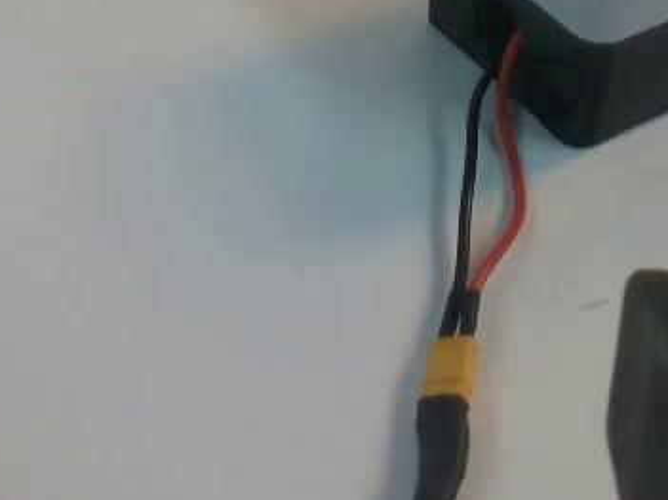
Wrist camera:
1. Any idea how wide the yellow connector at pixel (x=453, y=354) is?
1.0 cm
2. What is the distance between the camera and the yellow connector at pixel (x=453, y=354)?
25.3 cm
